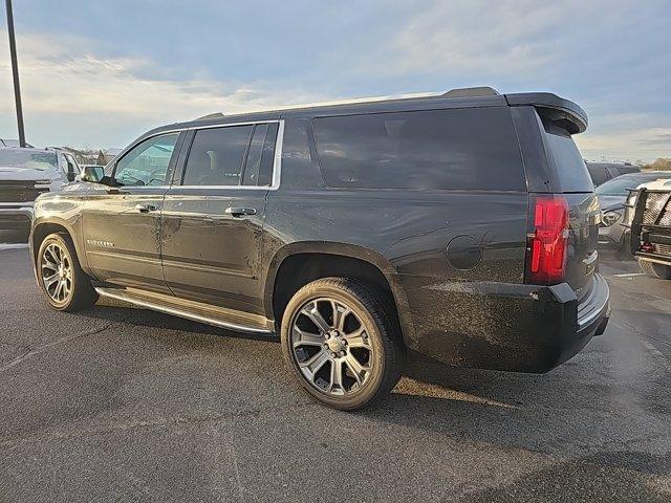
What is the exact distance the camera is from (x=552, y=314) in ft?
8.27

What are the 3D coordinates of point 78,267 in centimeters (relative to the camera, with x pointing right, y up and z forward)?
(-246, -16, 484)

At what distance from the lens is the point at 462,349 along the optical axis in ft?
9.04

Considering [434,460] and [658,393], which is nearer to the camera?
[434,460]

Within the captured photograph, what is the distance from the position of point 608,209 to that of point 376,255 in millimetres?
7129

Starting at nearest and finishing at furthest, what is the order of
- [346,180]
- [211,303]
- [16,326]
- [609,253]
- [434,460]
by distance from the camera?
[434,460], [346,180], [211,303], [16,326], [609,253]

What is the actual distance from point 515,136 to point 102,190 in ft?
11.8

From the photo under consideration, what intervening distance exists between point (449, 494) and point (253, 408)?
4.27 ft

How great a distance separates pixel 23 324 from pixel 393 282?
12.1 ft

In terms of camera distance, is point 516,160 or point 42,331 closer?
point 516,160

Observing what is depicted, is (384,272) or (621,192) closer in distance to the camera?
(384,272)

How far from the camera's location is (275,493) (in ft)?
7.57

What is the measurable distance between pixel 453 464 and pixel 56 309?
14.0ft

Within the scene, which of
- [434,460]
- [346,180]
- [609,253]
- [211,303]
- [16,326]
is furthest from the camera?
[609,253]

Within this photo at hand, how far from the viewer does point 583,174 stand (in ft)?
10.4

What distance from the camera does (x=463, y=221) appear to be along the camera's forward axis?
262 cm

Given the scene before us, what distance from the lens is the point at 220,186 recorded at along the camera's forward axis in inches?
145

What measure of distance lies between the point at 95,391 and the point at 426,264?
7.46 ft

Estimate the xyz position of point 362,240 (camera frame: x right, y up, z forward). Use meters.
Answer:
(0.15, 0.06, 2.90)

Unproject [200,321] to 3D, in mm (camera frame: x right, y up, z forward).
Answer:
(-1026, -531, 3854)

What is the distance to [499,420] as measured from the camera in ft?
9.81

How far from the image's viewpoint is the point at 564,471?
2480mm

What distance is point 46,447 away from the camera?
2627 millimetres
